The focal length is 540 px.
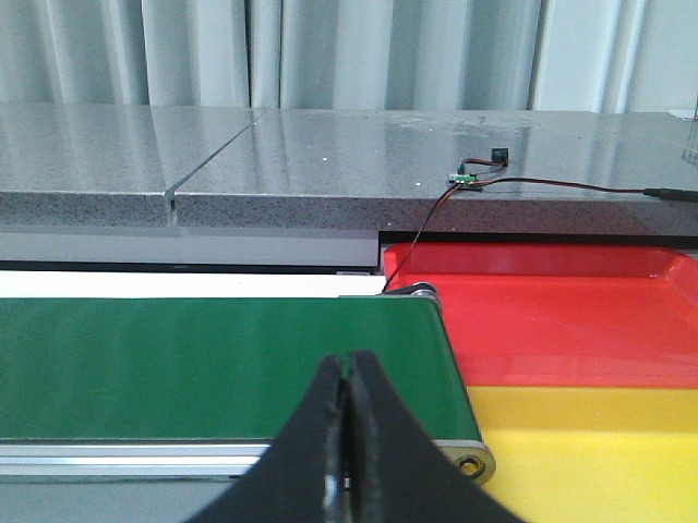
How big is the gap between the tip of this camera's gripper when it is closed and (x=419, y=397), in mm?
199

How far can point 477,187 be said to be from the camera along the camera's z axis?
1.927 feet

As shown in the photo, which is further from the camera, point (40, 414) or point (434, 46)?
point (434, 46)

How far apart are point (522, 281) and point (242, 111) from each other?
69.8cm

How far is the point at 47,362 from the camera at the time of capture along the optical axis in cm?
33.3

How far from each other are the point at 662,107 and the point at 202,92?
1.011 m

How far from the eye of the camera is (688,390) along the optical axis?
369mm

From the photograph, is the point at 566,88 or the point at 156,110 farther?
the point at 566,88

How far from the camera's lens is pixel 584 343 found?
1.563 feet

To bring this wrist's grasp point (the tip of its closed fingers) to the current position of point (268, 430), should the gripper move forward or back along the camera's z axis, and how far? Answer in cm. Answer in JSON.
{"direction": "forward", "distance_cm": 16.3}

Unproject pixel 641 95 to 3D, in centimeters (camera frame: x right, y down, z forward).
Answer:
(63.6, -32.9, 116.3)

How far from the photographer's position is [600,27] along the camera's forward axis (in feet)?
3.683

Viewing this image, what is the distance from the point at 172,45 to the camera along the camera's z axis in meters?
1.198

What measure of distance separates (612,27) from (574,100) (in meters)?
0.156

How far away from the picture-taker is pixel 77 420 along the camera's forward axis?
0.938ft

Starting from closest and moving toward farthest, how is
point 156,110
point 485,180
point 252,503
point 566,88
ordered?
point 252,503 → point 485,180 → point 156,110 → point 566,88

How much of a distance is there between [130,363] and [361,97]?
1.015 m

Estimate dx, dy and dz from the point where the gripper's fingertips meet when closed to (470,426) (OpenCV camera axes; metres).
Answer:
(0.063, 0.061, 0.166)

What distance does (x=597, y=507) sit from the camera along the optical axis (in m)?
0.316

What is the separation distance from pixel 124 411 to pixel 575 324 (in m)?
0.397

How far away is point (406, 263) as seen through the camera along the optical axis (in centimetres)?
59.4

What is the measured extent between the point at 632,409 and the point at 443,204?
26.3 cm

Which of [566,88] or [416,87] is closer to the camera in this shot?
[566,88]

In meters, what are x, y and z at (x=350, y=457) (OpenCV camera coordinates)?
(0.001, 0.037, 0.096)

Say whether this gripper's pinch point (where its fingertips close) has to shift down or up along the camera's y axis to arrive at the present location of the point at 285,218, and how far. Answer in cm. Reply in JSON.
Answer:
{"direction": "up", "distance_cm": 6.4}

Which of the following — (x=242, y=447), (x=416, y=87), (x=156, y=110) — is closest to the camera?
(x=242, y=447)

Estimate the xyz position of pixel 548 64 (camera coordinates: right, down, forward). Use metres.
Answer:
(0.436, -0.396, 1.163)
